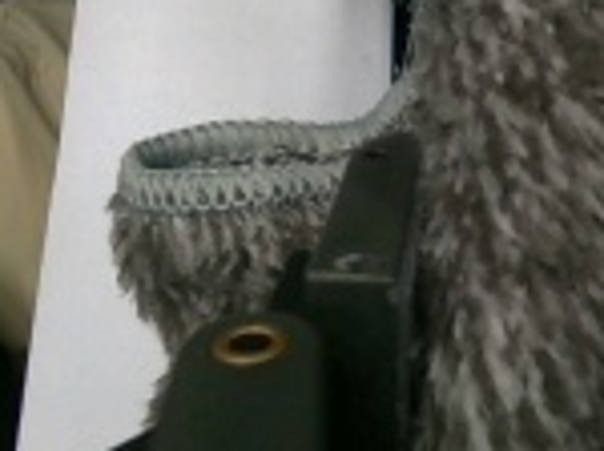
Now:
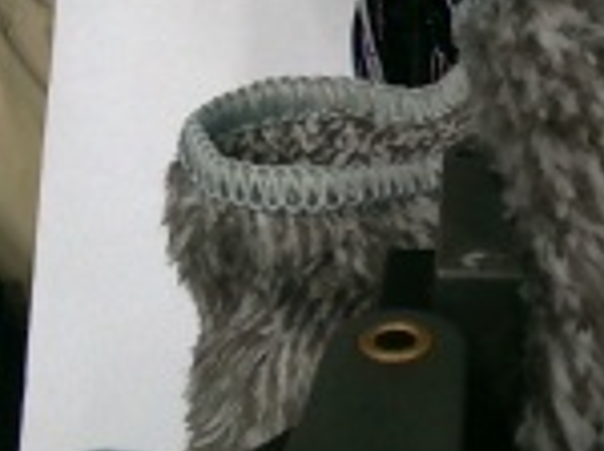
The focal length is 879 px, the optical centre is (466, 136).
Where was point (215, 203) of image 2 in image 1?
moved
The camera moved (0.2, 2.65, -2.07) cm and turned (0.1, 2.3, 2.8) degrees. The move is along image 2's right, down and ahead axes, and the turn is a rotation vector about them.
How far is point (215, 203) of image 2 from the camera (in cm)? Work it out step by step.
In image 1: it moved, so can't triangulate
Depth: about 9.3 cm
